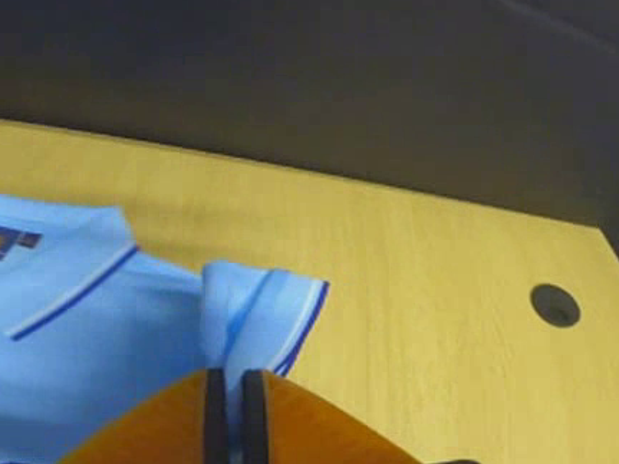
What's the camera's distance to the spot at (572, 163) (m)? about 0.345 m
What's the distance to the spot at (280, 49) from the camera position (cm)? about 27.3 cm
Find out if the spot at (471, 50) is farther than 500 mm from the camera no
